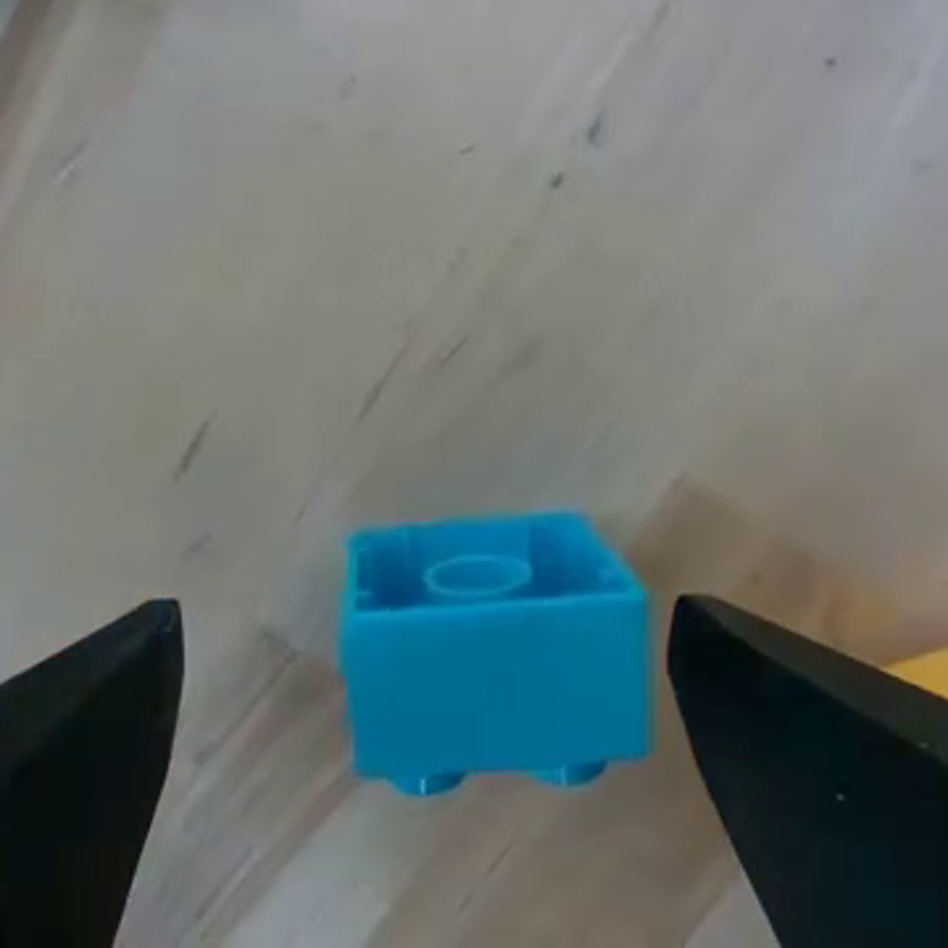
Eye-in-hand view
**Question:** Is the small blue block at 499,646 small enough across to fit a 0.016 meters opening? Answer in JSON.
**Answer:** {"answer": false}

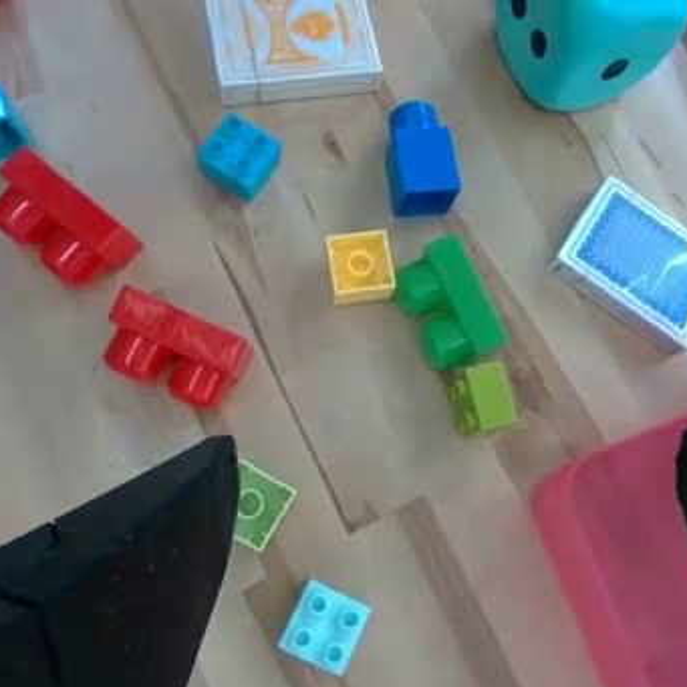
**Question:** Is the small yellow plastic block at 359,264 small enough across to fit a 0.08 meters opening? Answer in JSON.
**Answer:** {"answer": true}

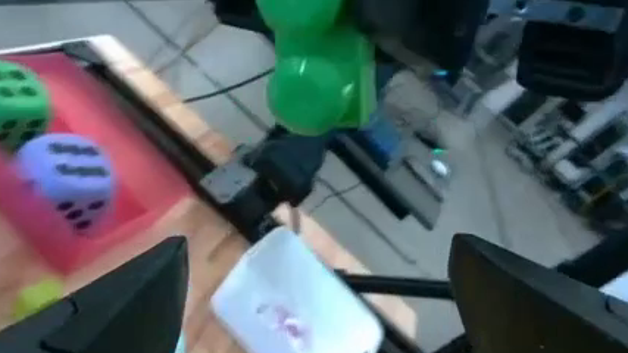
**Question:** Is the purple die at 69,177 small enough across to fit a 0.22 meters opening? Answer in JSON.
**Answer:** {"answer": true}

